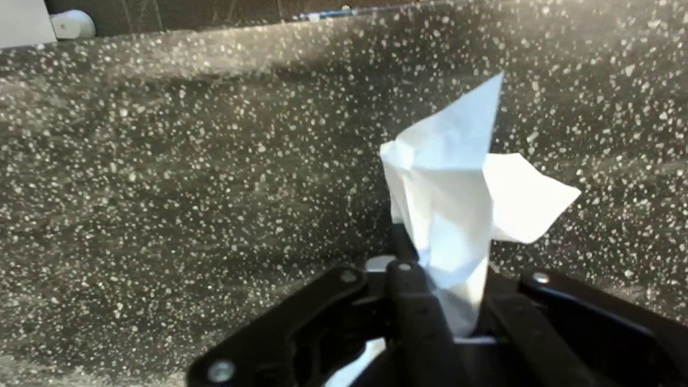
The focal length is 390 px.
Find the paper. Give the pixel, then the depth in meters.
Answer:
(456,188), 0.132 meters

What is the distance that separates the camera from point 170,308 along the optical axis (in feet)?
0.722

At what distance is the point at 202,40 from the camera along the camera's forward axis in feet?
0.543

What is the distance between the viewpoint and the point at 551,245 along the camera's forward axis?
18.9 cm

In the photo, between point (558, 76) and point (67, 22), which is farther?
point (67, 22)

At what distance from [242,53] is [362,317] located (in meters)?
0.118

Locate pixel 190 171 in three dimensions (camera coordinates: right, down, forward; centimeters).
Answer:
(-7.4, -1.2, 18.8)

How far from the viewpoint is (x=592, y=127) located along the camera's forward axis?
6.54 inches

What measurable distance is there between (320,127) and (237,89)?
3.9 centimetres

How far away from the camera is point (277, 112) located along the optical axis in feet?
0.570

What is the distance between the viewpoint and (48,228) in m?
0.207

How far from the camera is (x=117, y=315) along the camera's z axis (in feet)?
0.739

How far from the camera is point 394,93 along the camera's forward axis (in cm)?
16.7

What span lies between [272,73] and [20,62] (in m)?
0.115

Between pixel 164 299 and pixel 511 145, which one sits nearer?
pixel 511 145

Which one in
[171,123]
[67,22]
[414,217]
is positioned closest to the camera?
[414,217]

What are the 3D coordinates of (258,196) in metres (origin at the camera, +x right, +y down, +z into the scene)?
(-0.042, 0.000, 0.190)
